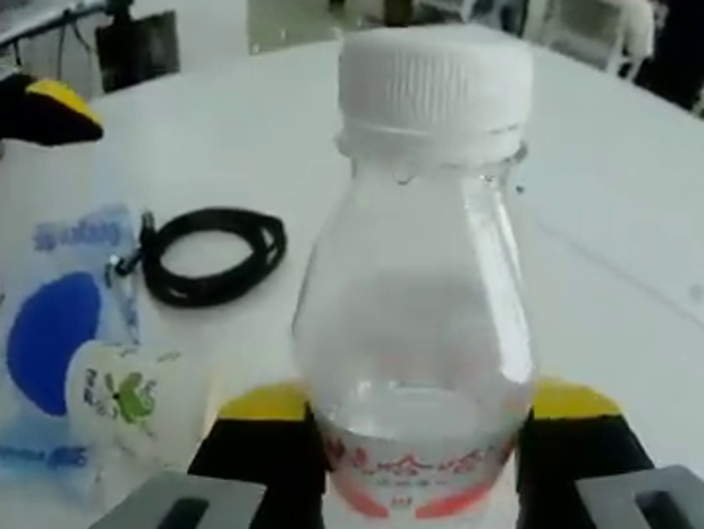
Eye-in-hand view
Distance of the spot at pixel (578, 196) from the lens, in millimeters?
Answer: 369
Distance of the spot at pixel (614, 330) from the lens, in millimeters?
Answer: 254
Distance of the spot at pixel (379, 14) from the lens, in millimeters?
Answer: 3739
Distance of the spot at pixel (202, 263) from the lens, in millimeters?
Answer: 297
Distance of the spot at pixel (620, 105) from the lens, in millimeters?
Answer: 573
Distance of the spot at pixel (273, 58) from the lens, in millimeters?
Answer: 628
